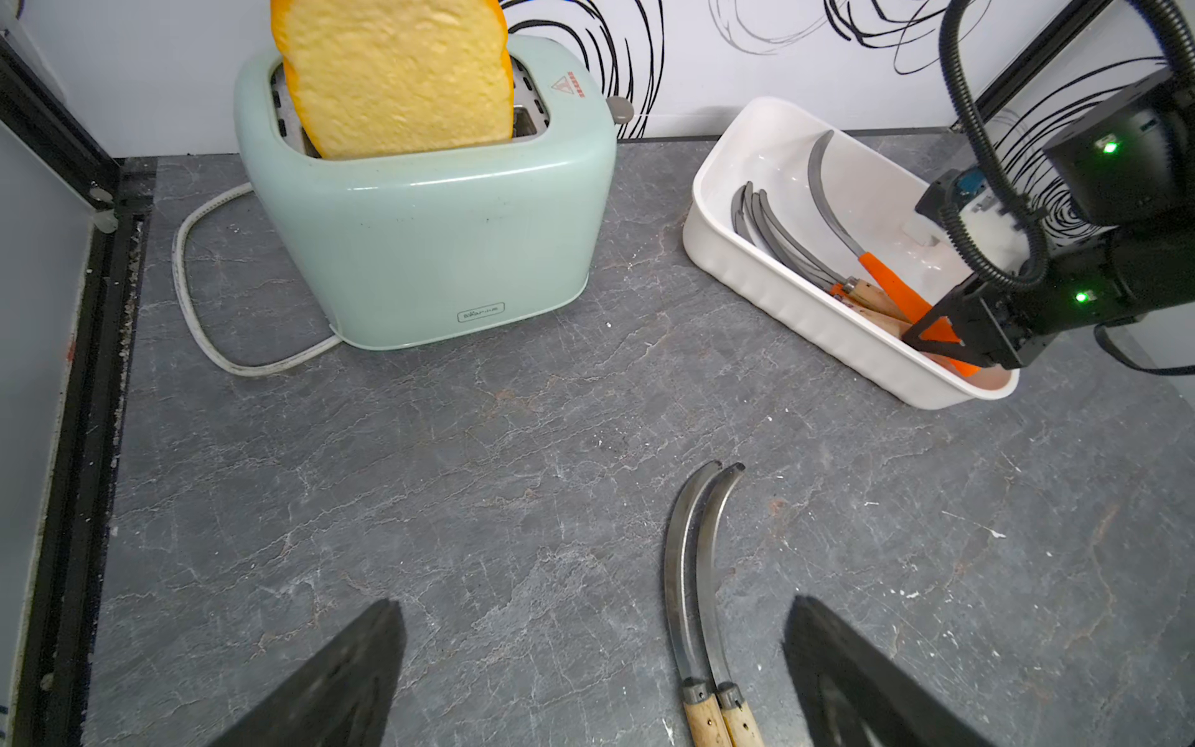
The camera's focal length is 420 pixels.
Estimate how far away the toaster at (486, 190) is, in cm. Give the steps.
True size ≈ 20.5 cm
Opposite edges: (262, 205), (609, 182)
Size in the image = sqrt((609 - 262)^2 + (205 - 182)^2) = 348 px
Depth = focal length * true size / size in the image = 420 * 20.5 / 348 = 24.7 cm
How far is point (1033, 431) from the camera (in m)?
0.47
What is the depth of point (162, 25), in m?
0.35
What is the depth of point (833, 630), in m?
0.08
